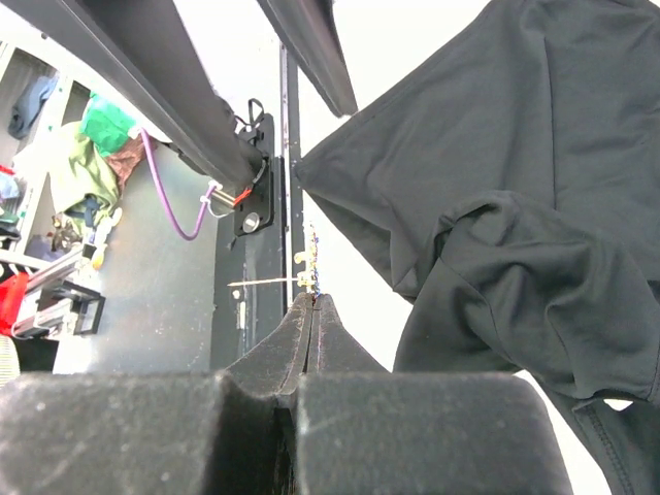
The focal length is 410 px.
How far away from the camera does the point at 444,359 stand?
341 millimetres

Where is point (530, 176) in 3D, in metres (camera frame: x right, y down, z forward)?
(0.176, -0.065, 0.357)

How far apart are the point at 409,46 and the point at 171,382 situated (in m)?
0.548

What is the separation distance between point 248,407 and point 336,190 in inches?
18.04

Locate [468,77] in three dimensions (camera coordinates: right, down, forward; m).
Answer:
(0.144, -0.182, 0.427)

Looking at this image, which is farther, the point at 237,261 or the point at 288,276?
the point at 237,261

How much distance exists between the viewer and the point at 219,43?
72.8 centimetres

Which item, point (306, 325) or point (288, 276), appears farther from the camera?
point (288, 276)

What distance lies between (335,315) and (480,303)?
22.0 centimetres

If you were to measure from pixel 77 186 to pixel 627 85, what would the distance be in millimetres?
909

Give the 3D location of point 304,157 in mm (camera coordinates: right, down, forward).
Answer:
(-38, -124, 542)

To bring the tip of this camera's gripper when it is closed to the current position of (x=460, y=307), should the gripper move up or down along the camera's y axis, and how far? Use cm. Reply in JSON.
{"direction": "down", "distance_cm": 2.6}

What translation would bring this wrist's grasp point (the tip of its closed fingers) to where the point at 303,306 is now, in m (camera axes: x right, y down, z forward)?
(-0.003, -0.002, -0.021)

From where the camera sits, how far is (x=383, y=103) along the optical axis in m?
0.481

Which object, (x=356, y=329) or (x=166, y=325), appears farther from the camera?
(x=166, y=325)

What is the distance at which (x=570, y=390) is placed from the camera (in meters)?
0.278

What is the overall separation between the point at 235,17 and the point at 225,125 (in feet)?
2.240

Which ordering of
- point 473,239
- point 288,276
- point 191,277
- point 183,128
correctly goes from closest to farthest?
point 183,128 < point 473,239 < point 288,276 < point 191,277

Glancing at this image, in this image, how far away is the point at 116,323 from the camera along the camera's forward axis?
0.699 metres

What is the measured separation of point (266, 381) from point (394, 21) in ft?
1.882

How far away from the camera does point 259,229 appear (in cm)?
55.8

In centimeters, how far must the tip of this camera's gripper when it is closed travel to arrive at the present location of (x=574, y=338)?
20.3

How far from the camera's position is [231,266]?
0.565 metres

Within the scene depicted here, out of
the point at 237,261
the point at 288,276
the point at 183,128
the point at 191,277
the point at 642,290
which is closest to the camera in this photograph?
the point at 183,128

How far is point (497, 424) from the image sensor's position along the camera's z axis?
31mm

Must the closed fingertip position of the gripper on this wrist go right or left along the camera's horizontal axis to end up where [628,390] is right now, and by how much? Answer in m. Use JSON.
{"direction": "right", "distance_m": 0.168}

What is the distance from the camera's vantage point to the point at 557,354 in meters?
0.278
